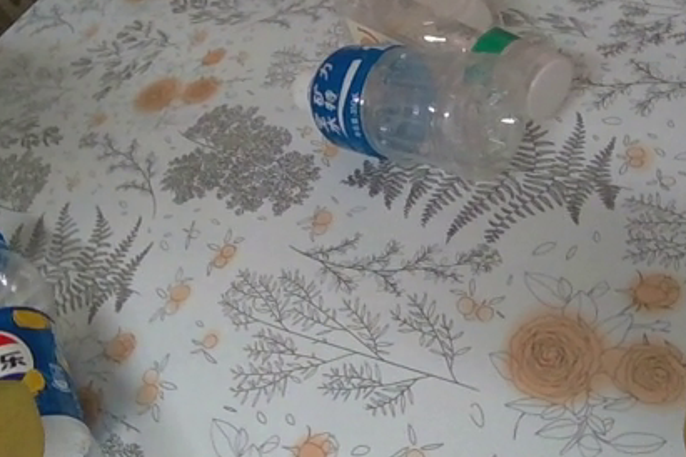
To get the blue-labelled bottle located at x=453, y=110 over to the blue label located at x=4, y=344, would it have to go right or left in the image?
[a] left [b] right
a

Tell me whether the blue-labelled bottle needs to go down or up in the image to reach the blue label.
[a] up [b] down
b

